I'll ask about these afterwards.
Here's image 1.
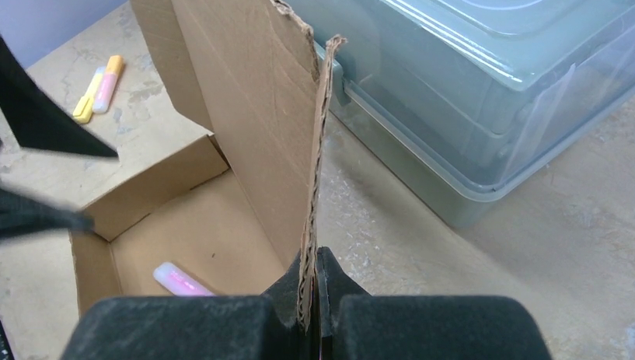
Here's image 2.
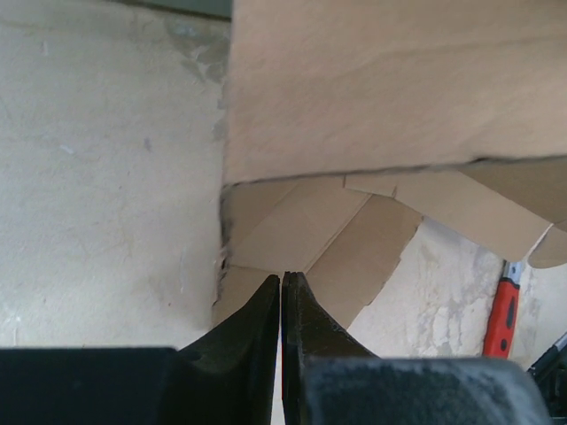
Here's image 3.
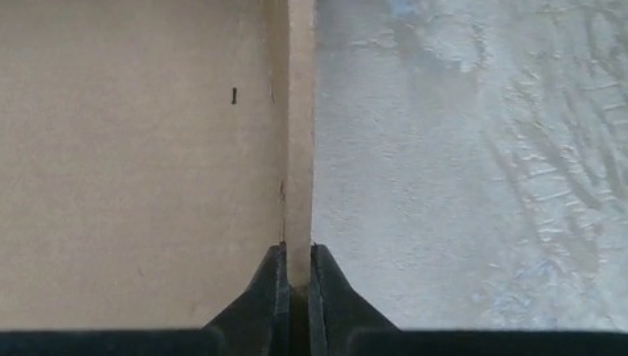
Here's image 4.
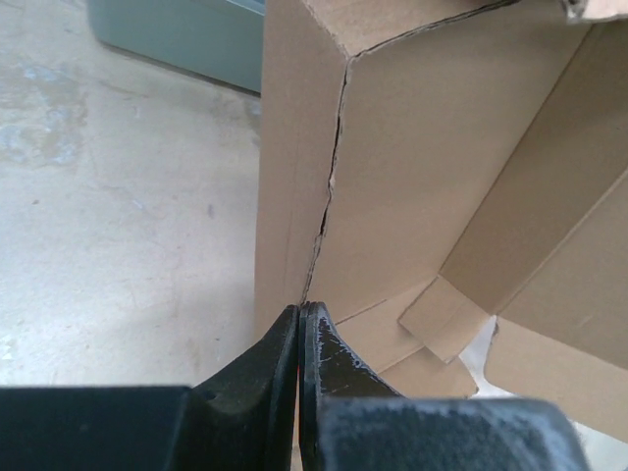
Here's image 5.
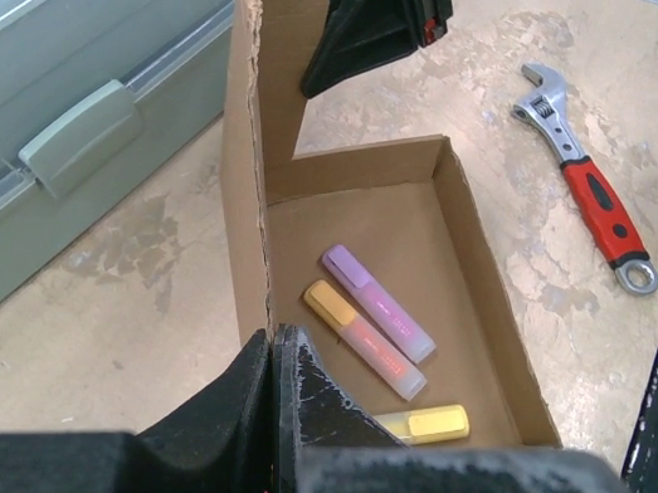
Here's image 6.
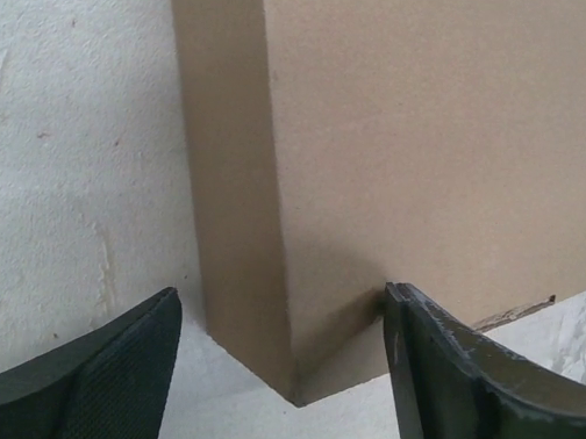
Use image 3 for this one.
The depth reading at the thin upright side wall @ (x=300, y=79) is 5 inches.
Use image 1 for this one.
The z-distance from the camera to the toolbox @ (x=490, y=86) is 8 inches.
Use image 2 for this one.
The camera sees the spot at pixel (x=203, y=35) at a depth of 13 inches.
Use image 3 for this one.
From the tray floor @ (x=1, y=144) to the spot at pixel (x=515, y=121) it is 6 inches.
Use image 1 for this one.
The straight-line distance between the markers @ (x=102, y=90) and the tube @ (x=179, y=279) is 15 inches.
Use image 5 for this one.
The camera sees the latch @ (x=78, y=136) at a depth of 15 inches.
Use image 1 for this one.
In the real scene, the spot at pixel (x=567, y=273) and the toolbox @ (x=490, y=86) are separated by 9 inches, point to point.
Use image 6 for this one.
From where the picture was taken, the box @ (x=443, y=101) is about 6 inches away.
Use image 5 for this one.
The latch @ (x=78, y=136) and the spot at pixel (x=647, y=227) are 19 inches apart.
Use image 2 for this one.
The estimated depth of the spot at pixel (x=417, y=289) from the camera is 16 inches.
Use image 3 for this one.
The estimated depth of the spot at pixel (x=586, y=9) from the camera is 7 inches.
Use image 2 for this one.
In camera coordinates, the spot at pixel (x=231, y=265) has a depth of 12 inches.
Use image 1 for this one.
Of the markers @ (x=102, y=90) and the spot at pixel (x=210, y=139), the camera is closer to the spot at pixel (x=210, y=139).
